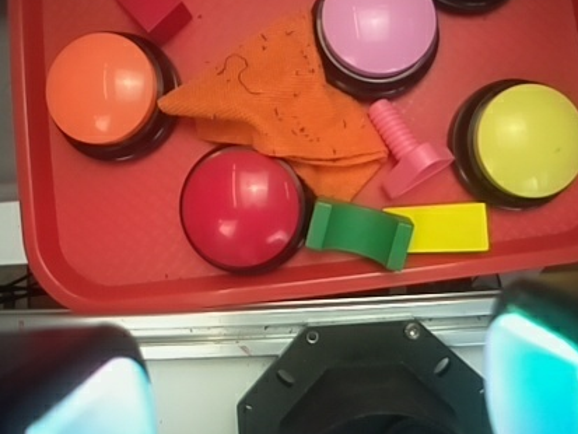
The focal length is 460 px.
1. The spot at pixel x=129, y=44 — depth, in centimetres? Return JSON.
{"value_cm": 28.0}
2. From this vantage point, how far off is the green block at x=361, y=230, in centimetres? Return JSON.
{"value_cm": 27.8}
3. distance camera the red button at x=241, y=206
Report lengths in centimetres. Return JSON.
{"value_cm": 27.3}
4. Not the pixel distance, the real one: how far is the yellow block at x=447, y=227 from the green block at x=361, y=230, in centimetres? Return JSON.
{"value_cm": 5.7}
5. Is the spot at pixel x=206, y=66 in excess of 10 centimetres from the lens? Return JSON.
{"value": true}
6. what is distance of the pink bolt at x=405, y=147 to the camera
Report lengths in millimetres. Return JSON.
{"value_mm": 278}
